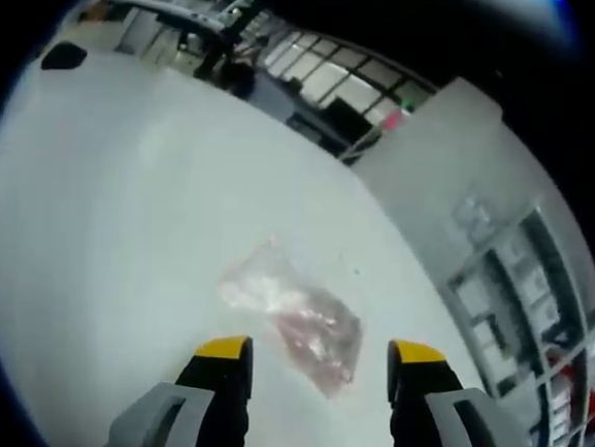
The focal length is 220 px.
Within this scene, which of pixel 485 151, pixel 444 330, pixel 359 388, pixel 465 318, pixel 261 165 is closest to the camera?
pixel 359 388

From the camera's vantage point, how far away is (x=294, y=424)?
0.092 meters

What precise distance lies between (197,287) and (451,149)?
2.814 metres

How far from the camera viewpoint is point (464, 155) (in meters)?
1.915

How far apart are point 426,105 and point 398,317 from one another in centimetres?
288.2

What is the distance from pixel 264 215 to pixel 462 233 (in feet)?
8.272

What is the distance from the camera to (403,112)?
240.6 centimetres

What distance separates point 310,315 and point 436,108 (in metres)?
2.984

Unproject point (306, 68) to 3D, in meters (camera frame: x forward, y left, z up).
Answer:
(3.976, -0.129, 3.468)

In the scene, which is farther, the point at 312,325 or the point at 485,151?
the point at 485,151

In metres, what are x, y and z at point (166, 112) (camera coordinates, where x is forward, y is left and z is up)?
(0.221, 0.173, 0.148)

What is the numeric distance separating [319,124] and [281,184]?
1990 millimetres

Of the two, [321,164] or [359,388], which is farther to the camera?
[321,164]

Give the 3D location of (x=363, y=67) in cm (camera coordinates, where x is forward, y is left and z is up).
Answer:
(326.8, -117.7, 303.1)

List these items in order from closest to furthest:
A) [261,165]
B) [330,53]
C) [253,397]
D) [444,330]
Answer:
[253,397]
[261,165]
[444,330]
[330,53]

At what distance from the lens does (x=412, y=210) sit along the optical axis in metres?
2.295

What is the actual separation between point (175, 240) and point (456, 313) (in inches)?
86.92

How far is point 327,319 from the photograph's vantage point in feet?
0.521

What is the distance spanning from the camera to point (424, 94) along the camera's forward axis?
2676 mm

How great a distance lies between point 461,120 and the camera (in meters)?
1.890

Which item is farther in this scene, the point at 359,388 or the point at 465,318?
the point at 465,318

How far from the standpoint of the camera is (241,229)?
0.623 feet

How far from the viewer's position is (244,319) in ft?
0.430
